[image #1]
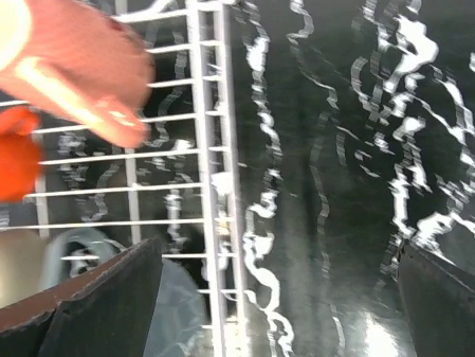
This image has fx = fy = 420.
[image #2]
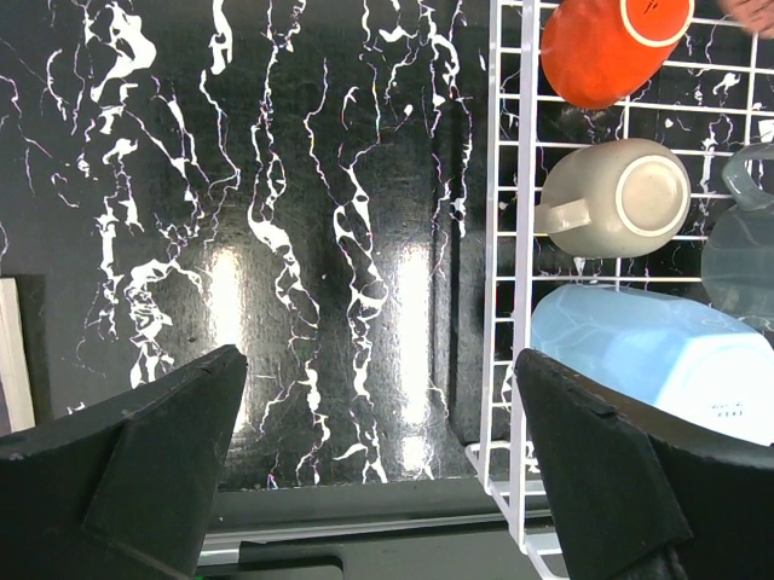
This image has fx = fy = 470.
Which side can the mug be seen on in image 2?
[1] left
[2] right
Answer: [2]
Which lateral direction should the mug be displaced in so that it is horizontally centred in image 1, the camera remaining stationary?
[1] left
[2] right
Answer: [2]
